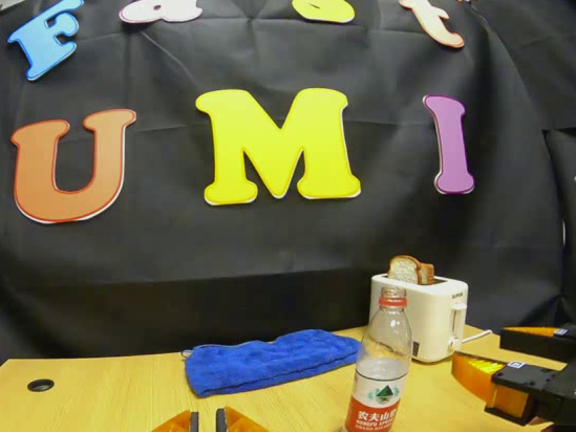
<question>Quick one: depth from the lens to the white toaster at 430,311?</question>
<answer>~0.547 metres</answer>
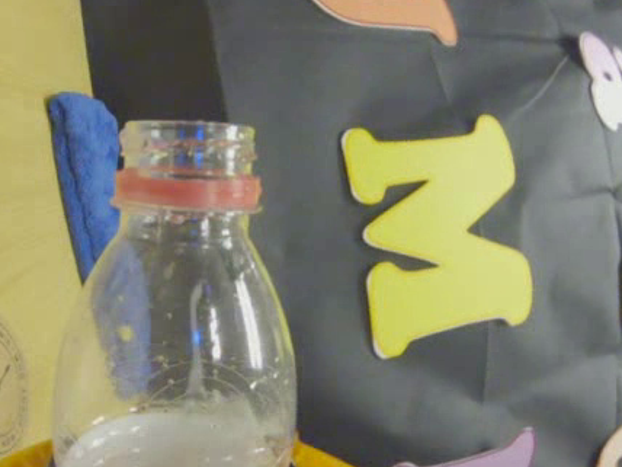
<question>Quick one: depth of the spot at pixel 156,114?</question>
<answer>~0.622 metres</answer>
